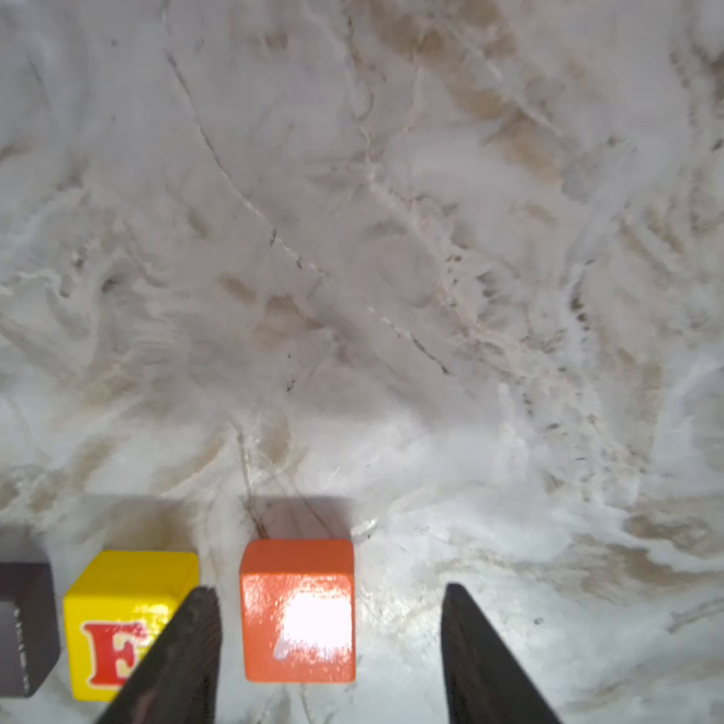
Any idea how wide the block at pixel (296, 573) is? A rough figure will do.
approx. 28 mm
Depth of the block at pixel (296, 573) from the viewer? A rough figure will do.
approx. 119 mm
